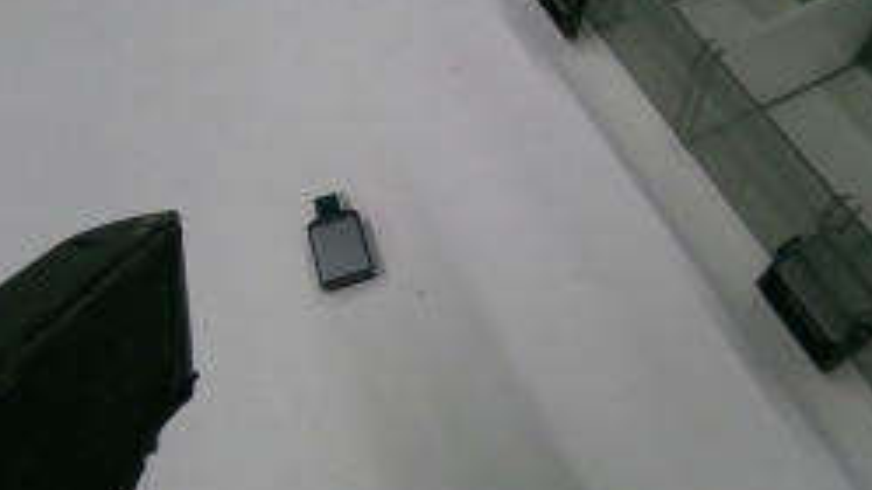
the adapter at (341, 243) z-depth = 7.9 inches
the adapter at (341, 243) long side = 1.0 inches
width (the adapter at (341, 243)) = 0.6 inches
